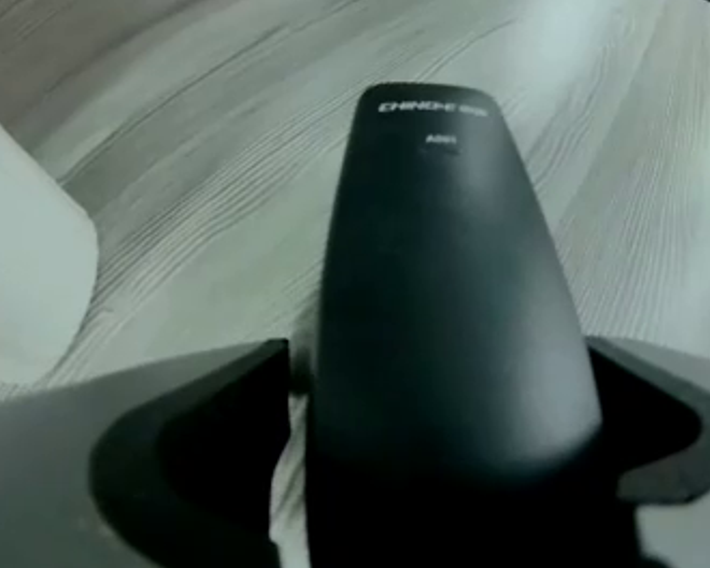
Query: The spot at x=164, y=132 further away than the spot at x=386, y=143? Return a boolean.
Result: true
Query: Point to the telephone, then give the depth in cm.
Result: x=439, y=237, 10 centimetres
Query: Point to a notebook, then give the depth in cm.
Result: not in this picture
